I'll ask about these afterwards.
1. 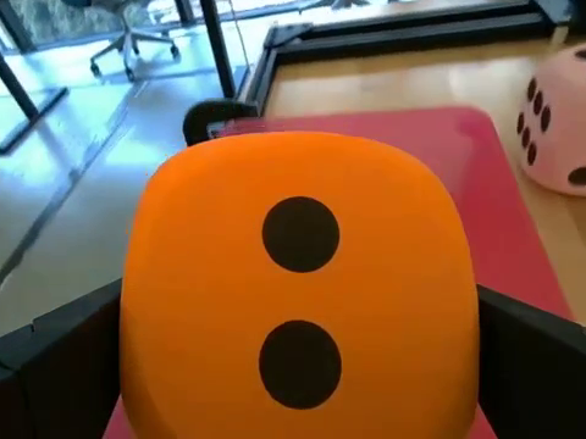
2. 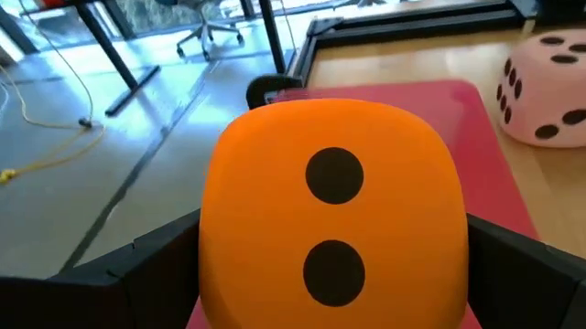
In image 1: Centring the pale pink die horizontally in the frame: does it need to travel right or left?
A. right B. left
B

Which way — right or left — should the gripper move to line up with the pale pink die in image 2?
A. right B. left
A

